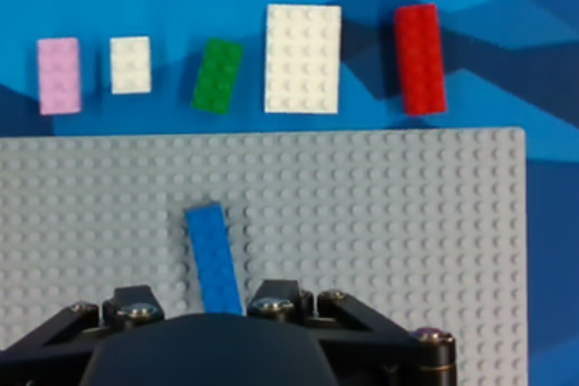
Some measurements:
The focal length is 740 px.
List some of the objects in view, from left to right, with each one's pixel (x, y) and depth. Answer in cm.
light pink lego brick: [58, 60]; 32.6 cm
white lego brick: [131, 67]; 32.7 cm
blue lego brick: [207, 229]; 32.9 cm
green lego brick: [217, 73]; 32.7 cm
white lego brick: [303, 42]; 33.4 cm
red lego brick: [417, 28]; 33.0 cm

